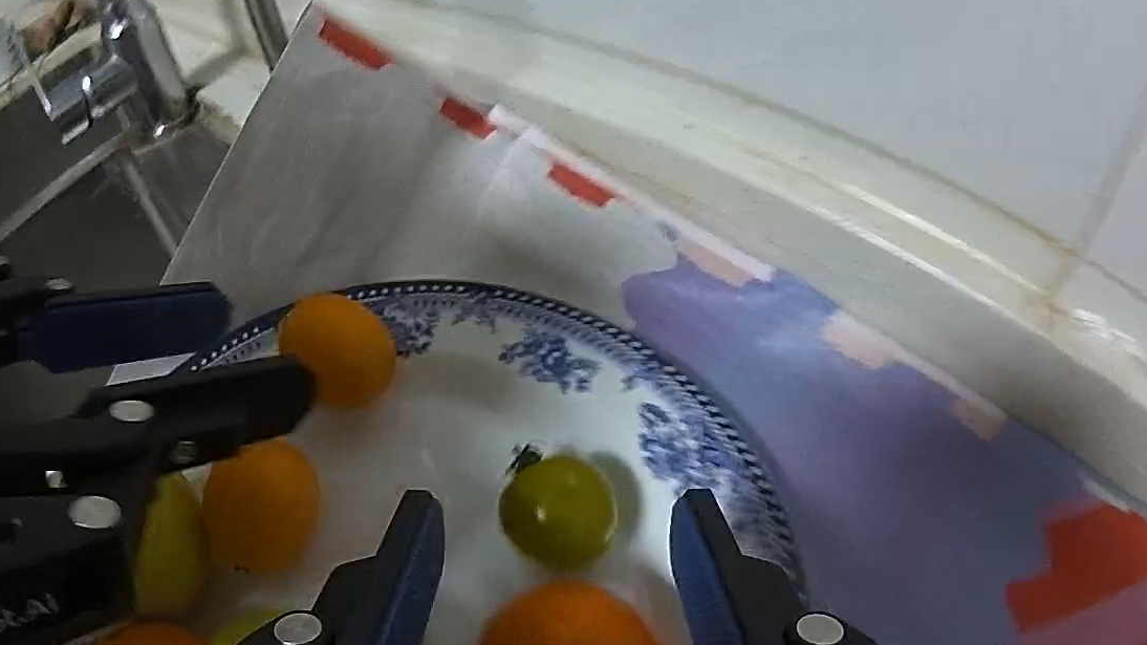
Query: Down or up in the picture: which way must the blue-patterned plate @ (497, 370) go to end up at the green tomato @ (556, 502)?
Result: down
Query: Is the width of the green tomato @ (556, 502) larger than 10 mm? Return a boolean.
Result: true
